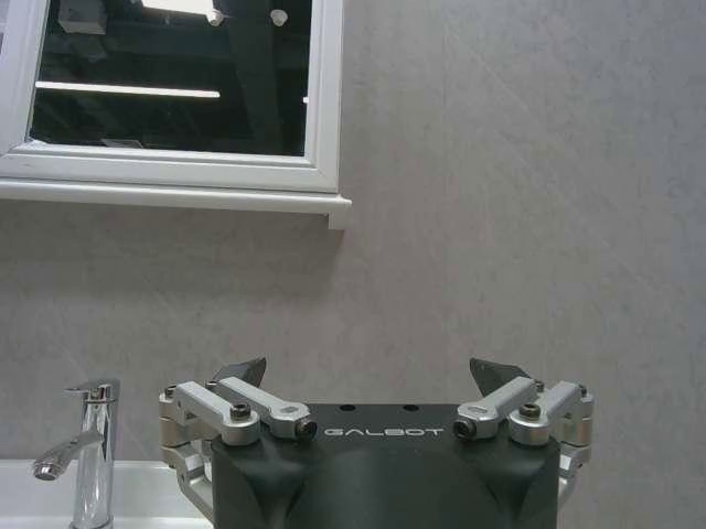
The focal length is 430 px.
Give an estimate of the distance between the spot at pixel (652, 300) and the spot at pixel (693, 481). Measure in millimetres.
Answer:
292 millimeters.
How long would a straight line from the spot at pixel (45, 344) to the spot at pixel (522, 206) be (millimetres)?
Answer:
796 millimeters.
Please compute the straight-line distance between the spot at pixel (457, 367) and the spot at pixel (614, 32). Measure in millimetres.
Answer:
699 millimeters.
